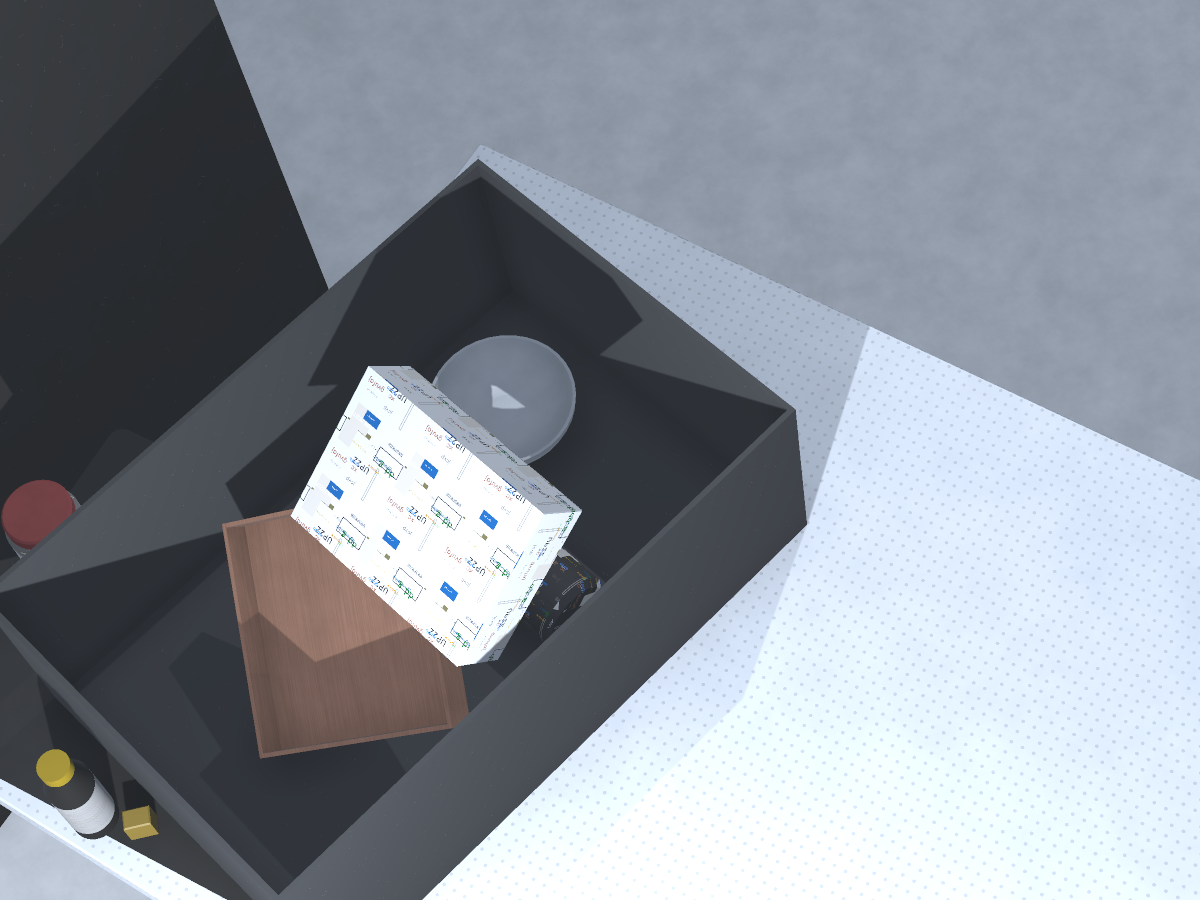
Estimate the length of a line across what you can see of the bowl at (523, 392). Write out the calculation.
True size ≈ 12.8 cm
Edges: (467, 346), (566, 428)
Size in pixels = √((566 - 467)² + (428 - 346)²) = 129 px
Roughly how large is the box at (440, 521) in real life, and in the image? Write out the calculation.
True size ≈ 22.6 cm
Edges: (334, 433), (532, 598)
Size in pixels = √((532 - 334)² + (598 - 433)²) = 258 px
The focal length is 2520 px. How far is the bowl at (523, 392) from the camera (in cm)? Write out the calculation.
Depth = focal length · true size / size in pixels = 2520 · 12.8 / 129 = 250.0 cm
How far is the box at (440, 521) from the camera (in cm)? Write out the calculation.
Depth = focal length · true size / size in pixels = 2520 · 22.6 / 258 = 220.7 cm
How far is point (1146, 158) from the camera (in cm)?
336.9
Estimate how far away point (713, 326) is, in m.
2.464
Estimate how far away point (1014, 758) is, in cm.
221.6
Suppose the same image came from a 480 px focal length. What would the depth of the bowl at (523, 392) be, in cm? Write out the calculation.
Depth = focal length · true size / size in pixels = 480 · 12.8 / 129 = 47.6 cm
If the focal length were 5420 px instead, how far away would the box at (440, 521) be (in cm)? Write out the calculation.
Depth = focal length · true size / size in pixels = 5420 · 22.6 / 258 = 474.8 cm
